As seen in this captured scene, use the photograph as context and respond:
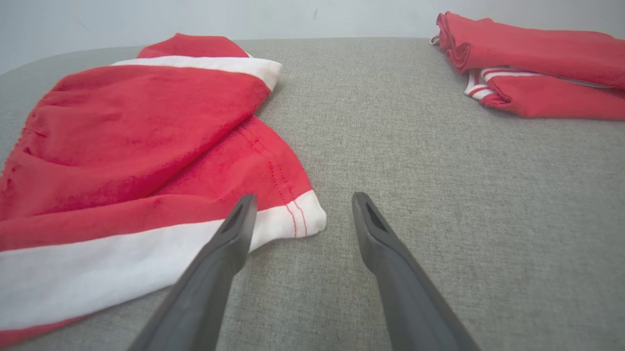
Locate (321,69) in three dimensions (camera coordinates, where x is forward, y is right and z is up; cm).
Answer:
(23.9, 0.9, 12.4)

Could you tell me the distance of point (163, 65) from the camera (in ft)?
0.57

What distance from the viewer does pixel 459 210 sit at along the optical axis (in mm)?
127

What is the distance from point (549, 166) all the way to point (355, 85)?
151 mm

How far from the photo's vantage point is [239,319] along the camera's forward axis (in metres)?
0.10

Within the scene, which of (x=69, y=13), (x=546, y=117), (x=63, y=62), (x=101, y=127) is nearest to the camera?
(x=101, y=127)

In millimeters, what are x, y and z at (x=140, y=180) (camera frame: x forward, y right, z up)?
(134, -96, 8)

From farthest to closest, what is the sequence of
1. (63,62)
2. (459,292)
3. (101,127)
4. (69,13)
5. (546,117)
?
(69,13) → (63,62) → (546,117) → (101,127) → (459,292)

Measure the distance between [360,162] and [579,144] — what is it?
15.2 centimetres

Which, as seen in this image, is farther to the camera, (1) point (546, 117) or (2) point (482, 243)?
(1) point (546, 117)

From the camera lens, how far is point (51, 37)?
0.56m

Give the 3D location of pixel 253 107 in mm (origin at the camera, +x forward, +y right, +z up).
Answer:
(178, -43, 64)

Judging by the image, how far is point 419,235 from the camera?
12.0 centimetres

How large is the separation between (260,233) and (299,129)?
87 mm

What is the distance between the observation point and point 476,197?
13.2cm

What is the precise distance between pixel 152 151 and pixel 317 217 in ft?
0.36

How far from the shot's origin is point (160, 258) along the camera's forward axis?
0.12 m

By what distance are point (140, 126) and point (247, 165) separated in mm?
76

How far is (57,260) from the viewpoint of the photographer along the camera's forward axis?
0.11 metres

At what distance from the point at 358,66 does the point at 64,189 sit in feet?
0.81

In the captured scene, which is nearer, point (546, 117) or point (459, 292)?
point (459, 292)

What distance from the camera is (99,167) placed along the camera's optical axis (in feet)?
0.45

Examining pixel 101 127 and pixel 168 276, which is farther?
pixel 101 127
